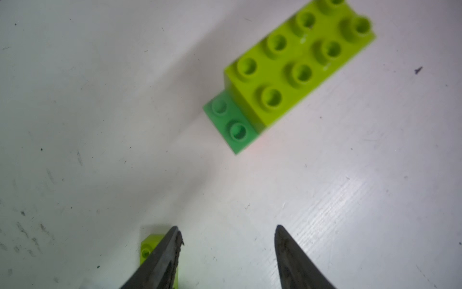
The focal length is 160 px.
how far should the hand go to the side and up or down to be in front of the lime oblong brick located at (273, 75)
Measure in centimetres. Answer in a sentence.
The horizontal and vertical correction to target the lime oblong brick located at (273, 75) is 1.9 cm to the right and 8.0 cm up.
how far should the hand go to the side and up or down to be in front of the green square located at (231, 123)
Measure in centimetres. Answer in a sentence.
The horizontal and vertical correction to target the green square located at (231, 123) is 0.2 cm to the right and 5.7 cm up.
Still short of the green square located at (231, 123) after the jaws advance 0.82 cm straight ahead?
Yes.
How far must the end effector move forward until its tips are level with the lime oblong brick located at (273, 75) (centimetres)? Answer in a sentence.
Along where the gripper points, the separation between its tips and the lime oblong brick located at (273, 75) is 1.3 cm.
